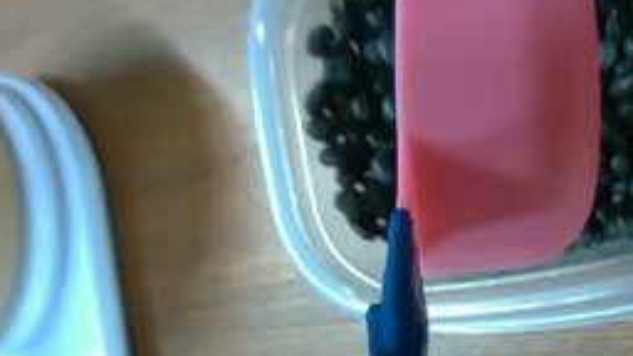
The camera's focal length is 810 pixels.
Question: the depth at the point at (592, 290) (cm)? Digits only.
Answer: 17

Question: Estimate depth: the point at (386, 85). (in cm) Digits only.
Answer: 22

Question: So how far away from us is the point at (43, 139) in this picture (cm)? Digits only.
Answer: 39

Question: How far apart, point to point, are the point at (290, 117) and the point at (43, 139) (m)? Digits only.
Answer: 0.20

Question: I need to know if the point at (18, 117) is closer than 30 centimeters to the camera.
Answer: No.

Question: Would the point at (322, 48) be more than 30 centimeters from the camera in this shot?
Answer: No.

